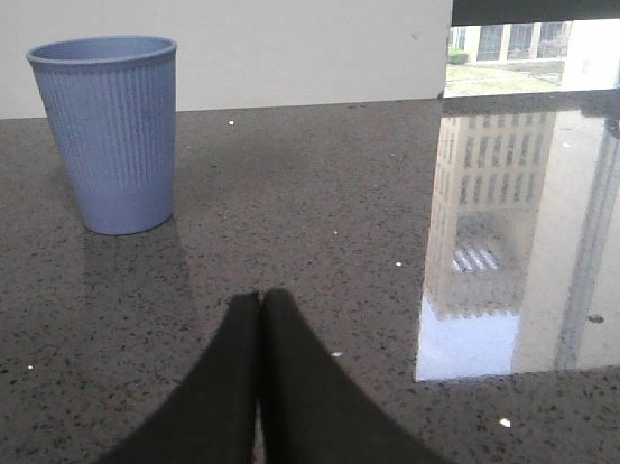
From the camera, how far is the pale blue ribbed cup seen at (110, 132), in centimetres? 29.4 cm.
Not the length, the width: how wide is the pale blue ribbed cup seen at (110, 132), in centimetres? 6.7 cm.
